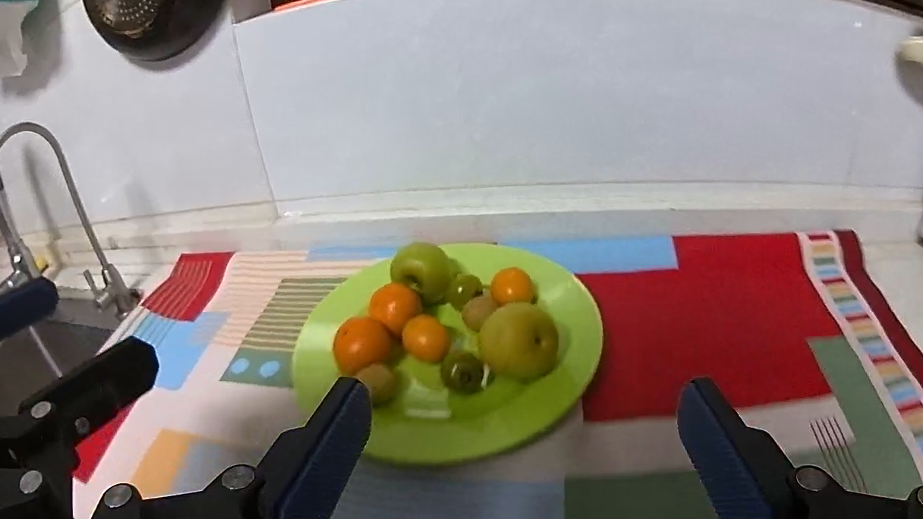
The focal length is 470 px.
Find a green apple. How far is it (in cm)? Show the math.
Pixel: (519, 340)
Edges: (480, 328), (557, 351)
Span in pixels = sqrt((557 - 480)^2 + (351 - 328)^2) = 80 px
Physical span: about 4.9 cm
Distance = focal length * physical span / span in pixels = 470 * 4.9 / 80 = 28.8 cm
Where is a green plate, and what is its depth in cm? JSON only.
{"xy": [431, 426], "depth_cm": 26.0}
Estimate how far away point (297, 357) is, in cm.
29.8
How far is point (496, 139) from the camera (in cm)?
39.4
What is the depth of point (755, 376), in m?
0.282
